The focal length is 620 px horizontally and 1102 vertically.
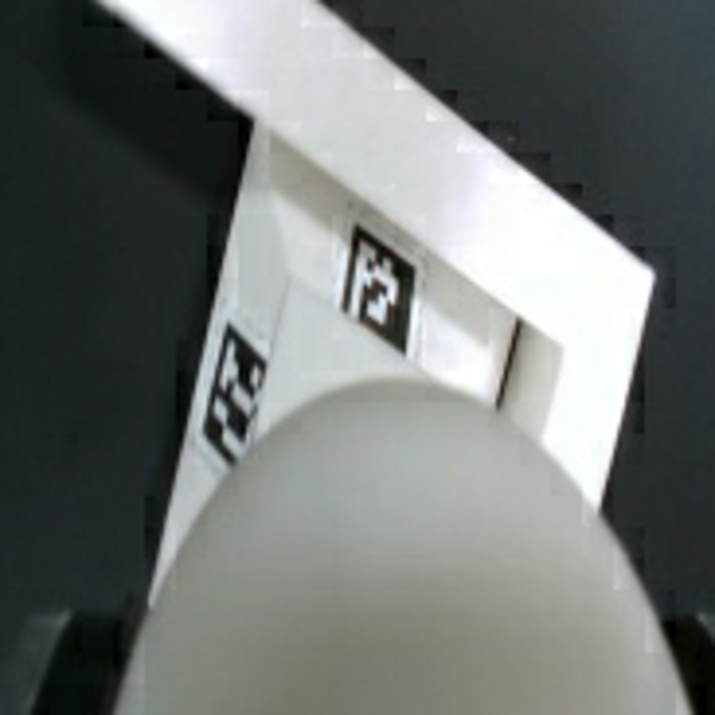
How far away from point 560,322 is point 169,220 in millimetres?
113

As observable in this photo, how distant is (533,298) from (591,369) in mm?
21

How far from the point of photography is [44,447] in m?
0.183

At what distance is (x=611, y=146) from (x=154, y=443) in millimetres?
152

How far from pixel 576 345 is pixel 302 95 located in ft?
0.275

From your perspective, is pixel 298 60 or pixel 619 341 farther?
pixel 619 341

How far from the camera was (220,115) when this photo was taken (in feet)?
0.591

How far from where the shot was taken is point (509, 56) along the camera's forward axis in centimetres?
19.1

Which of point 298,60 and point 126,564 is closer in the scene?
point 298,60

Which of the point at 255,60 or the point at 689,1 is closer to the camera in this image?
the point at 255,60

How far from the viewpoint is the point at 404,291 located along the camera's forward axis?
6.99 inches

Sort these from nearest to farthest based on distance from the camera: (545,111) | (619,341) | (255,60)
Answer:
1. (255,60)
2. (619,341)
3. (545,111)

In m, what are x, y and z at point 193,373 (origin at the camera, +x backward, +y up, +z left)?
(-0.187, -0.003, 0.050)

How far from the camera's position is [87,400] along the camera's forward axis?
183 mm

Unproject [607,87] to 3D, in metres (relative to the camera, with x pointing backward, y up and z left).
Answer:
(-0.196, 0.048, -0.078)

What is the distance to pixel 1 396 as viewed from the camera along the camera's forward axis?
0.589ft

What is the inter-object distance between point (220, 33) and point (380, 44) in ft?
0.180

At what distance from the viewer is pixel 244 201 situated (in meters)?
0.173

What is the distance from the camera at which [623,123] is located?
19.8 cm

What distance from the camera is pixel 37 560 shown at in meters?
0.186

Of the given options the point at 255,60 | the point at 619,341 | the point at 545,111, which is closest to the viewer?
the point at 255,60

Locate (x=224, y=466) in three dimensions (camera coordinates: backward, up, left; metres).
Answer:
(-0.172, -0.017, 0.037)

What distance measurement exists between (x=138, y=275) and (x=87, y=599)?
0.193 ft
